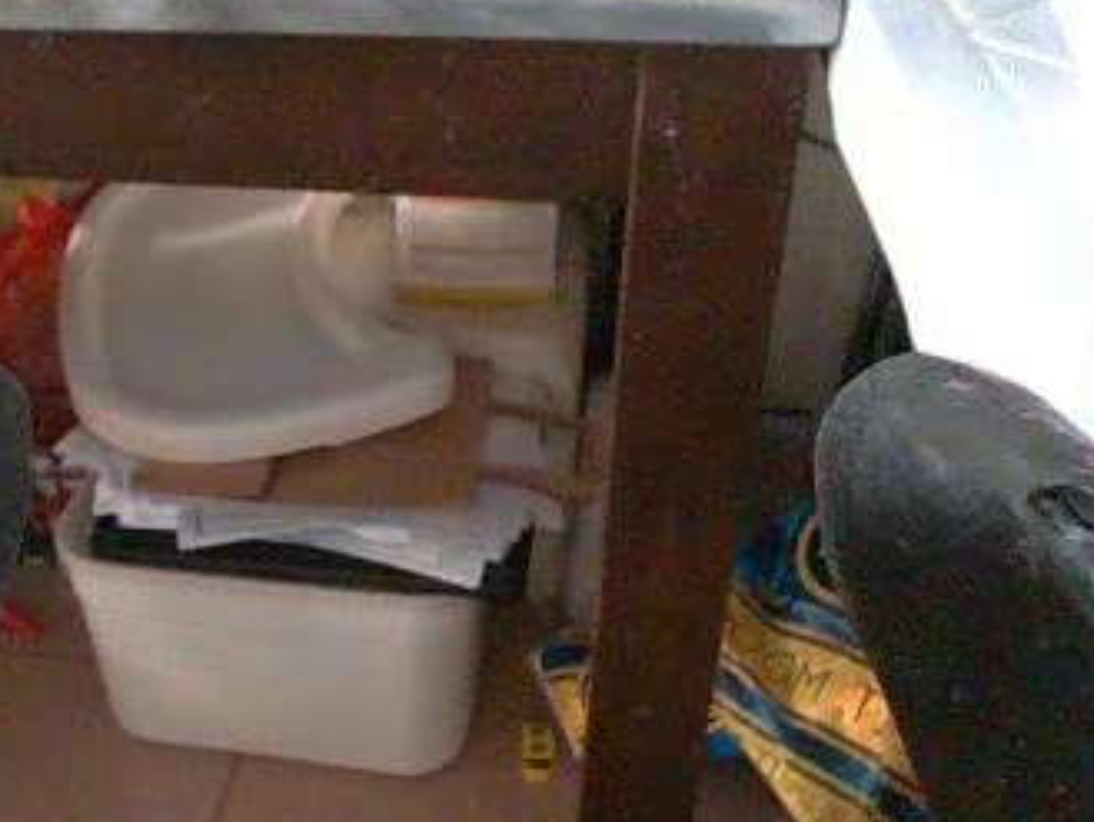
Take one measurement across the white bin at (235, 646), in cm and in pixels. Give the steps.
Actual size ≈ 30.6 cm
Endpoints: (81, 604), (469, 711)
Size in pixels = √((469 - 81)² + (711 - 604)²) = 402 px
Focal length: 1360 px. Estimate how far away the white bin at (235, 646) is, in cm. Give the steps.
Depth = focal length × actual size / size in pixels = 1360 × 30.6 / 402 = 103.5 cm
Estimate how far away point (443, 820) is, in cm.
103.5
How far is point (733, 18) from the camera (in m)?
0.480
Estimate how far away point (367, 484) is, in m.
0.968
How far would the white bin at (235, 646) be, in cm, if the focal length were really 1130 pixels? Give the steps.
Depth = focal length × actual size / size in pixels = 1130 × 30.6 / 402 = 86.0 cm
